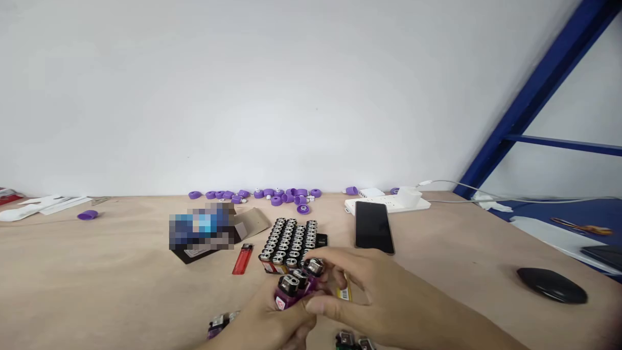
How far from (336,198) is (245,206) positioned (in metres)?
0.316

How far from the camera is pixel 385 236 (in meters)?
0.385

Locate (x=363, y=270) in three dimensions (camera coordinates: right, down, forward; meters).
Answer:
(0.047, 0.118, 0.157)

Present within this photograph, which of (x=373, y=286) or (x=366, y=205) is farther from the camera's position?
(x=366, y=205)

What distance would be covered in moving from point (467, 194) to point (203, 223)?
32.87 inches

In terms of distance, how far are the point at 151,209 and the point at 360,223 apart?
69.9 cm

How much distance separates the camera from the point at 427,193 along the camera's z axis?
2.037ft

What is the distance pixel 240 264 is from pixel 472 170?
73.9cm

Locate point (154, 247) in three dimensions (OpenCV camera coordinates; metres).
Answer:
(-0.395, 0.242, 0.350)

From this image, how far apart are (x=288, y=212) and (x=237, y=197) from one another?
7.60 inches

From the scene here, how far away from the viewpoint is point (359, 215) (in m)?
0.435

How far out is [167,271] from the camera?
301 mm

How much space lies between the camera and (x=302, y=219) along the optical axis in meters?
0.454

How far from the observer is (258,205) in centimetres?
52.1

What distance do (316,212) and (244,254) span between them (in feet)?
0.786

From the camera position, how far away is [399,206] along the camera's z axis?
1.633 feet

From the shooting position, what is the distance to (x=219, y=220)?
354 mm

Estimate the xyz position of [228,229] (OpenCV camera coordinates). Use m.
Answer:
(-0.194, 0.169, 0.349)

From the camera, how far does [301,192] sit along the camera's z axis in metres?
0.560
